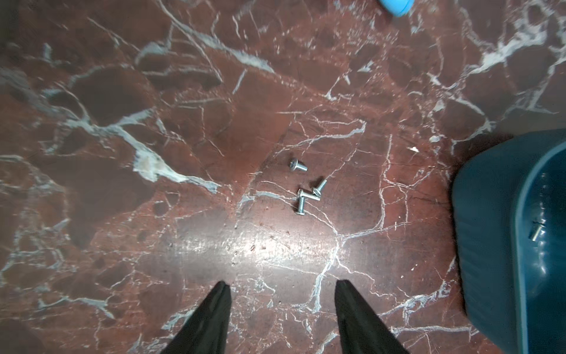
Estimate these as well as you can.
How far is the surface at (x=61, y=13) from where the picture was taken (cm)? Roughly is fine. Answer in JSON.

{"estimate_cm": 13}

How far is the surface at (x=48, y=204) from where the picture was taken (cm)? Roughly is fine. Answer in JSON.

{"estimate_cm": 15}

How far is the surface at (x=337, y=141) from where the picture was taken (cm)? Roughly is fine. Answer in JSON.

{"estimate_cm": 19}

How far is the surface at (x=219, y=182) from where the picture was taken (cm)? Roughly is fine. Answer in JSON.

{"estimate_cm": 17}

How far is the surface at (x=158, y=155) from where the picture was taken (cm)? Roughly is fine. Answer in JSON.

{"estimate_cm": 16}

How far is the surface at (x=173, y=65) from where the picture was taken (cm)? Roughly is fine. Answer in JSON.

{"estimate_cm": 15}

